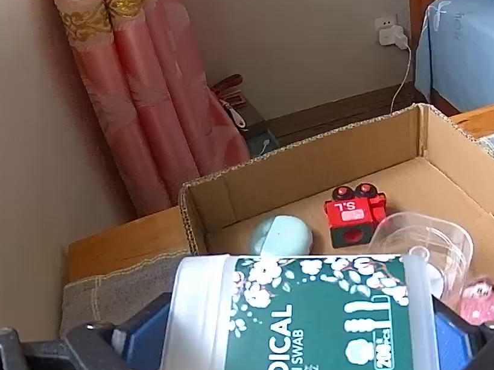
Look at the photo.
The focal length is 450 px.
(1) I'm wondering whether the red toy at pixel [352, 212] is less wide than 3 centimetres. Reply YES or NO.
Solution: NO.
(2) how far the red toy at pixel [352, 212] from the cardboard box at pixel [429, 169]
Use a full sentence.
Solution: As the crow flies, the red toy at pixel [352, 212] to the cardboard box at pixel [429, 169] is 12.4 centimetres.
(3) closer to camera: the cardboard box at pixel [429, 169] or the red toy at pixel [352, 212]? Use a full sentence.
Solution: Of the cardboard box at pixel [429, 169] and the red toy at pixel [352, 212], nearest the camera position is the red toy.
